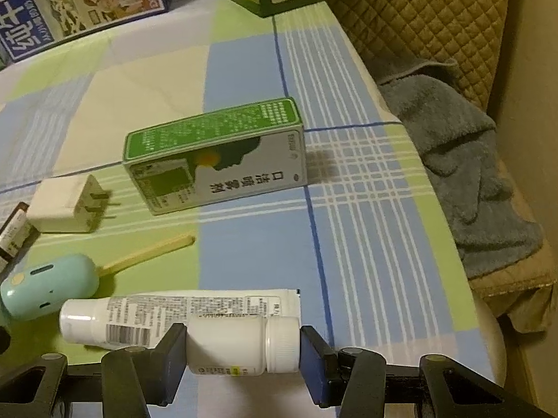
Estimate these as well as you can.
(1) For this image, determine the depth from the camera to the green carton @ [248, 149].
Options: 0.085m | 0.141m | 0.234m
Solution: 0.234m
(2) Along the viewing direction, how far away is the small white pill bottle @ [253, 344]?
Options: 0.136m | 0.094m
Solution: 0.136m
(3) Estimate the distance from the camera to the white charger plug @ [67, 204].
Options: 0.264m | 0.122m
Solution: 0.264m
